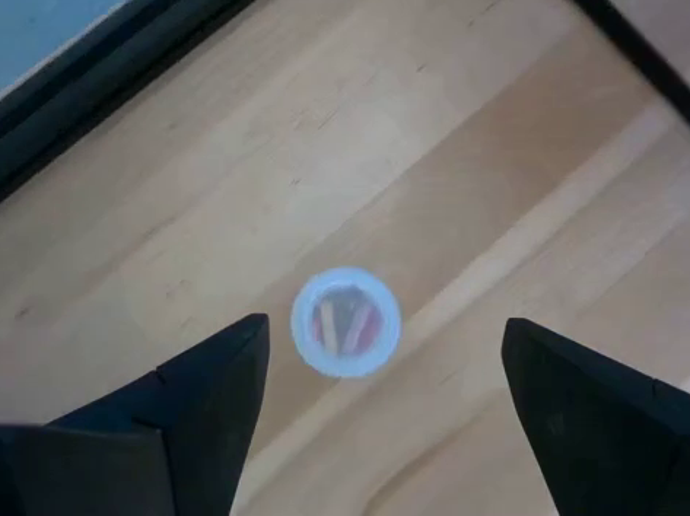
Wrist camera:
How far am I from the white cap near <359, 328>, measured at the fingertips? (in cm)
about 2.8 centimeters
